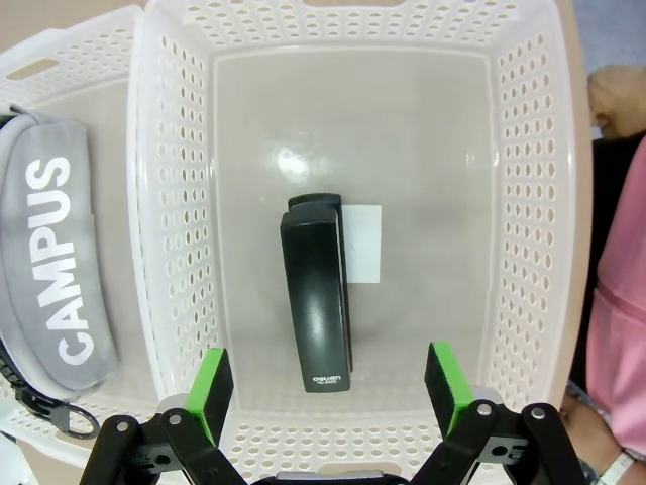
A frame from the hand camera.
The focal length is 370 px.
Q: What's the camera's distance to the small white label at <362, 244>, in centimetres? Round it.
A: ~23 centimetres
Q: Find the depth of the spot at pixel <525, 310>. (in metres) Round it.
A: ~0.19 metres
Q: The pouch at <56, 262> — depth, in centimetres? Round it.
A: ~21 centimetres
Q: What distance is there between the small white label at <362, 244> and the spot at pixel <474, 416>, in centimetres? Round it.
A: ~15 centimetres
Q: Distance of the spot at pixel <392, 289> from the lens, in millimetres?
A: ~237 millimetres
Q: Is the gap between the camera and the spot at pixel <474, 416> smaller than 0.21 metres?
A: Yes
